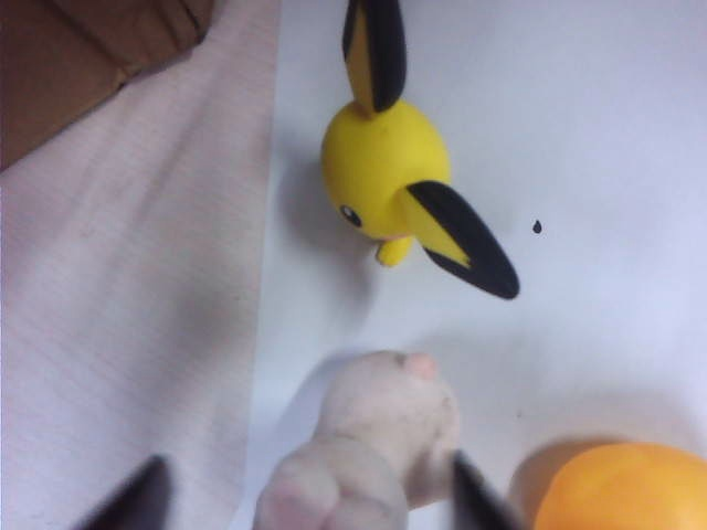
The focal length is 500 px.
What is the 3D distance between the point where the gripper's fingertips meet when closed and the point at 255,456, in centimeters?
5.2

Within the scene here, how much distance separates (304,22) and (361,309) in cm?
9.8

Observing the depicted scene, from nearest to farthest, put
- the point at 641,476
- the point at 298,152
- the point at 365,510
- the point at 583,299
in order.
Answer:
1. the point at 365,510
2. the point at 641,476
3. the point at 583,299
4. the point at 298,152

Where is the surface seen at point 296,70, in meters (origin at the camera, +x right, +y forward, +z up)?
(-0.021, 0.165, 0.063)

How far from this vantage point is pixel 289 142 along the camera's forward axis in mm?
160

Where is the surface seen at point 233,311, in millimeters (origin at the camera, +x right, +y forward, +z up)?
(-38, 150, -14)

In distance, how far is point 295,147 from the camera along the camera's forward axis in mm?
159

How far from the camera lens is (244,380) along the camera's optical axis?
0.476 ft

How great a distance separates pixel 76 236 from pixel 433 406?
4.92 inches

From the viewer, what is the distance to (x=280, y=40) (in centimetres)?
16.8

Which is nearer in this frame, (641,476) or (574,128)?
(641,476)

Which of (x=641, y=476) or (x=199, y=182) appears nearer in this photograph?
(x=641, y=476)

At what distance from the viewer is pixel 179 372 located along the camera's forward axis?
0.15 meters

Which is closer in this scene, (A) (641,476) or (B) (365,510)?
(B) (365,510)

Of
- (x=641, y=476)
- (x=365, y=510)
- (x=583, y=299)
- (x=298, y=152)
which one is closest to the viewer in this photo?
(x=365, y=510)

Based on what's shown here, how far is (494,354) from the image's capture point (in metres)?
0.14

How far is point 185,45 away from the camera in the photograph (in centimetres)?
16.6

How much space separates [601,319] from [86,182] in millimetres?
163

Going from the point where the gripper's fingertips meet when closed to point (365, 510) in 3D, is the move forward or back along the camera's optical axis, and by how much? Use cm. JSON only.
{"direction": "back", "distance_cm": 2.3}

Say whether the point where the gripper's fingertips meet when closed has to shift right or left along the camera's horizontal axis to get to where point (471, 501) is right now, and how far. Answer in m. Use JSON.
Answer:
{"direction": "right", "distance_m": 0.028}

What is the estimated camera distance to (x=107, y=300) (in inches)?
6.14

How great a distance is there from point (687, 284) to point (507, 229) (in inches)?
1.93

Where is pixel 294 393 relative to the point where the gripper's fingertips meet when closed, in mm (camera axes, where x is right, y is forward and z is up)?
(-10, 47, 0)

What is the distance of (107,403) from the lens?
0.15 meters

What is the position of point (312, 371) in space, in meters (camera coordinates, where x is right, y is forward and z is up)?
(-0.014, 0.143, -0.031)

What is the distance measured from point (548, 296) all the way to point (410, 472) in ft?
0.21

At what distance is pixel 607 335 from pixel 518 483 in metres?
0.05
